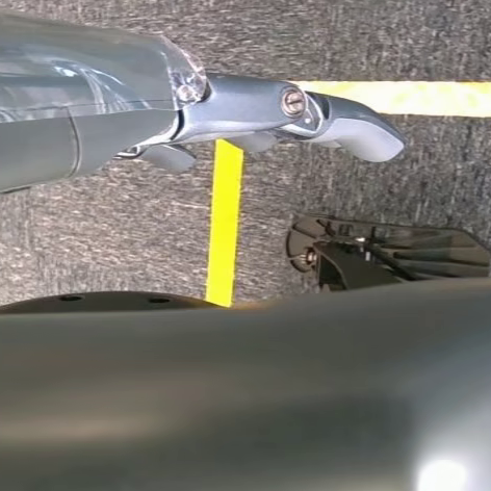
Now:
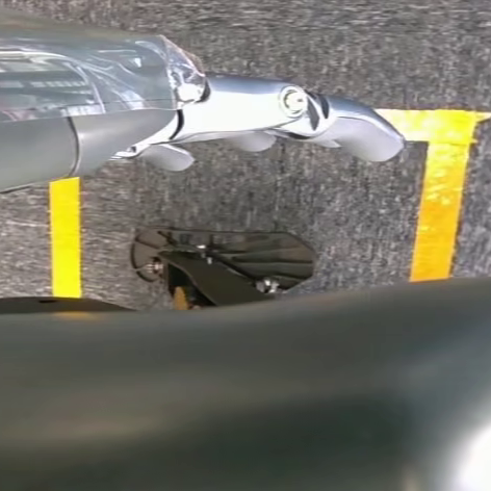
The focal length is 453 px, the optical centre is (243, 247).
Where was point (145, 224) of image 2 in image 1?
[304, 211]
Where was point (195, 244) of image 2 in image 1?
[354, 237]
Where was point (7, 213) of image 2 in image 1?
[173, 194]
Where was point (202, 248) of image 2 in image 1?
[361, 240]
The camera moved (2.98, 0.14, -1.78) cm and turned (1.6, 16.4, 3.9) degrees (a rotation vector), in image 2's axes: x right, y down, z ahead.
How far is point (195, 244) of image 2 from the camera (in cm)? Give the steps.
Same point in image 1: (354, 237)
Lens distortion: small
With the camera's turn undone = (354, 237) rotated by (-1.6, -16.4, -3.9) degrees = (222, 247)
Parallax in x = 222 - 195 = 27 px
Pixels from centre = 222 - 243 = -21 px
Depth = (focal length * move right - pixels from centre * move ahead) / parallax = (453 * 2.98 - (-21) * (-1.78)) / 27 = (1349.94 - 37.38) / 27 = 1312.56 / 27 = 48.6 cm
